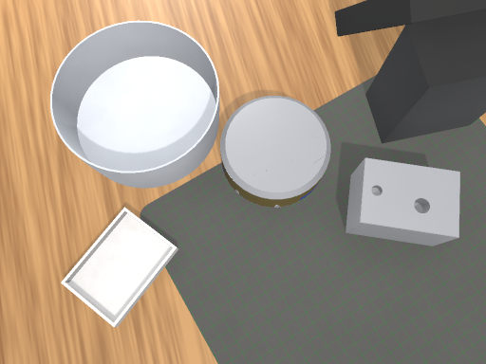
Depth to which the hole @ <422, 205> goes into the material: 12 mm
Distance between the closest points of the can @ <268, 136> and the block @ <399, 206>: 23 mm
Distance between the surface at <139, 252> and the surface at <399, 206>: 198 mm
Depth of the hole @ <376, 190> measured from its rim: 6 mm
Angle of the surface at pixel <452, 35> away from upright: 90 deg
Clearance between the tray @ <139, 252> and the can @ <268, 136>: 64 mm
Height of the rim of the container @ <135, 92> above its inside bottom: 44 mm
